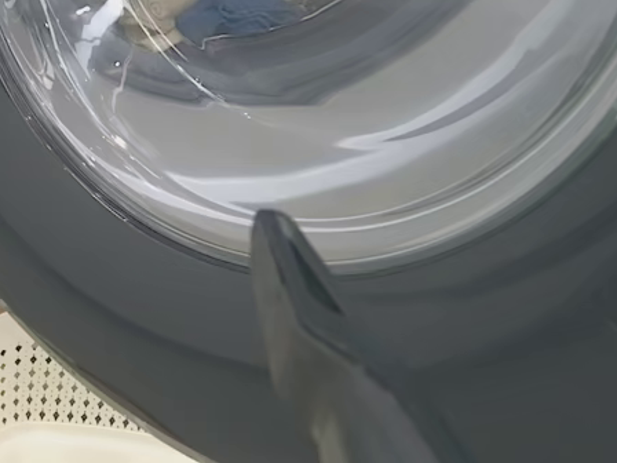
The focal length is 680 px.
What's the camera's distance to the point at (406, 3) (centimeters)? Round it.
42

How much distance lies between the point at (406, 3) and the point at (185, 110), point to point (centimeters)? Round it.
15

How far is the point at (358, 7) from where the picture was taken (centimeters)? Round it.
44

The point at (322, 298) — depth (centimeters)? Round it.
9

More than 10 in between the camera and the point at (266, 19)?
Yes.

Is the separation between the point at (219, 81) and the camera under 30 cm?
No.

